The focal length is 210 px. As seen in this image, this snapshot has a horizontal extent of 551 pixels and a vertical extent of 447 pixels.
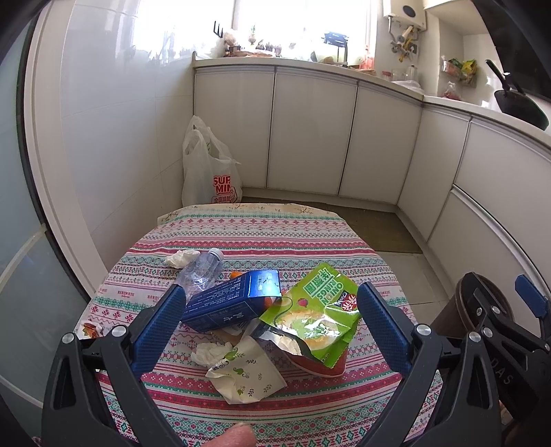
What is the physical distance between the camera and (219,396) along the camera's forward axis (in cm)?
21.1

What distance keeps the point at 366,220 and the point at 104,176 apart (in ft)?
3.943

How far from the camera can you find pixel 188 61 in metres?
0.707

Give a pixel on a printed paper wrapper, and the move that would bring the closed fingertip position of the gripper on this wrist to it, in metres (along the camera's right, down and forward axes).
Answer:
(248,375), offset (-0.029, 0.150, 0.087)

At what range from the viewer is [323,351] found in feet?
0.619

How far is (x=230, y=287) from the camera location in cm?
26.8

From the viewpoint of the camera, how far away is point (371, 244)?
945 mm

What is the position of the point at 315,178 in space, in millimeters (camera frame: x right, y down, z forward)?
(234, -266, 1110)

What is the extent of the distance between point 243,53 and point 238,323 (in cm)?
153.1

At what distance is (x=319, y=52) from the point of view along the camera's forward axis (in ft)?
3.396

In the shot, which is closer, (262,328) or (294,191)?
(262,328)

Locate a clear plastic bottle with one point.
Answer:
(201, 272)

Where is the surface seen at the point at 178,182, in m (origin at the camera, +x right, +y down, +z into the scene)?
(-0.435, -0.210, 0.913)

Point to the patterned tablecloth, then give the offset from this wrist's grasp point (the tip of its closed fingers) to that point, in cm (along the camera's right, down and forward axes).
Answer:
(248, 234), offset (-5.6, -1.8, 38.3)

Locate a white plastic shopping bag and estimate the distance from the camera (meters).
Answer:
(207,169), 0.879 meters

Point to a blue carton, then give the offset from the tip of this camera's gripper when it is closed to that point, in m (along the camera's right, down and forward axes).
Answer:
[231,303], offset (-0.049, 0.056, 0.111)

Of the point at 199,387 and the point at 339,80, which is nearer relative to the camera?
the point at 199,387

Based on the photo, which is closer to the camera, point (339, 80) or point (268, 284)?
point (268, 284)

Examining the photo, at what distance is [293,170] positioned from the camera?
3.573 feet

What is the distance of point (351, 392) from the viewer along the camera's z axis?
219 mm

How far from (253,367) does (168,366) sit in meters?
0.132

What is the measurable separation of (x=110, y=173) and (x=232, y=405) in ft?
1.987
